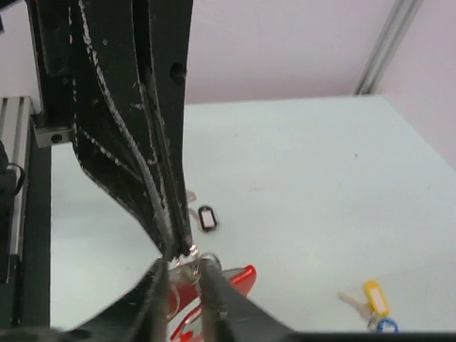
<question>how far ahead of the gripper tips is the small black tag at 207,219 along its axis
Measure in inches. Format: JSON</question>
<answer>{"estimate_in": 10.2}</answer>
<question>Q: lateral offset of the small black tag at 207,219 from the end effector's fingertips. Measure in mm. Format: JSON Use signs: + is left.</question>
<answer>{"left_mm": -31}</answer>
